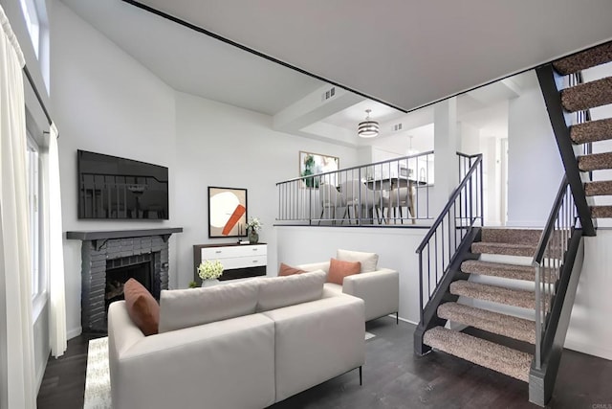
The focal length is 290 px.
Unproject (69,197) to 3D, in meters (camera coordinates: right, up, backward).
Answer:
(-2.90, 0.08, -3.58)

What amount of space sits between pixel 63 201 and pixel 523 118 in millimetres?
6870

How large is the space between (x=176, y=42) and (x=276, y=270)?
484 centimetres

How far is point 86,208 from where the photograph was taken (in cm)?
372

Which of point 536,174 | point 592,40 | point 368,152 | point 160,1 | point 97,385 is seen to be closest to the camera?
point 160,1

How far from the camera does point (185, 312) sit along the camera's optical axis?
1.85 metres

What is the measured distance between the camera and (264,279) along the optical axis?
2287 mm

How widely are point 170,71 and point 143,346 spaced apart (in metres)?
4.67

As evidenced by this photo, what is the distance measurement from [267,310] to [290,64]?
67.1 inches

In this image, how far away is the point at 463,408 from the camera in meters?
2.08

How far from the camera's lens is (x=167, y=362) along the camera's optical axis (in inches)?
62.4

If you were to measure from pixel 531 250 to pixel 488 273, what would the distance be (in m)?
0.47

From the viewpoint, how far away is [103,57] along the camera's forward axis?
3.98 metres

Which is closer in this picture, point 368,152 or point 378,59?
point 378,59

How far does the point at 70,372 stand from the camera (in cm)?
266

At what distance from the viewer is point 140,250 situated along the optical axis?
436 centimetres

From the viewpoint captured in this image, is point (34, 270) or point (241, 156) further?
point (241, 156)

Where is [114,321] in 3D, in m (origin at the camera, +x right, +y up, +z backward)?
(-1.27, -0.77, -1.93)

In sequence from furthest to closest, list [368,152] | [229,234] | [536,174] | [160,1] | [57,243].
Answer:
[368,152] → [229,234] → [536,174] → [57,243] → [160,1]

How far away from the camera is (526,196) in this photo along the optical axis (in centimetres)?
490

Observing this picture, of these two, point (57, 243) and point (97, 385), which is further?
point (57, 243)

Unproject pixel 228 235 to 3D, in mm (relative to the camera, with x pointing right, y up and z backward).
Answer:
(-1651, -648, -6188)

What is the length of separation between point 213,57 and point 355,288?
3.99m
